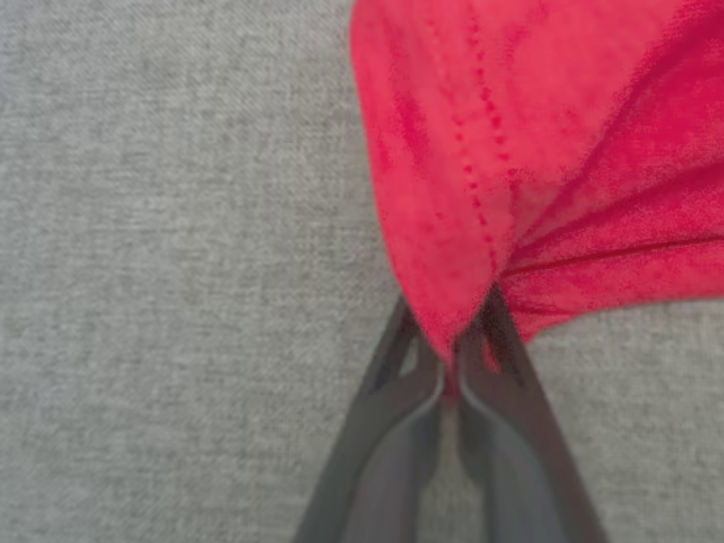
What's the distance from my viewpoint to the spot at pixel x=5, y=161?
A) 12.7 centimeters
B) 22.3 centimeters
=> A
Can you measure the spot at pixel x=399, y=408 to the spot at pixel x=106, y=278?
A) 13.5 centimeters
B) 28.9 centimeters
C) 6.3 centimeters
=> C
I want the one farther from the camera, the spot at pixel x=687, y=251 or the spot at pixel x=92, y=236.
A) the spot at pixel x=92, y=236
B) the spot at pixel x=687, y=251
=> A
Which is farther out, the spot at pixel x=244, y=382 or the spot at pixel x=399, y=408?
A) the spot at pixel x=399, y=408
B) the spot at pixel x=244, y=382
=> B
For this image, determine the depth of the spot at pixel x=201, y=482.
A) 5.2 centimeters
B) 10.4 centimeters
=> B
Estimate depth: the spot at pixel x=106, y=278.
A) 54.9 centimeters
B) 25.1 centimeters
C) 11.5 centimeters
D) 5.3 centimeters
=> C
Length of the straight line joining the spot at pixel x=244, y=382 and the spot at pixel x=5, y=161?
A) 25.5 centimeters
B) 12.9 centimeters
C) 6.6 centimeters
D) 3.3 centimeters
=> C
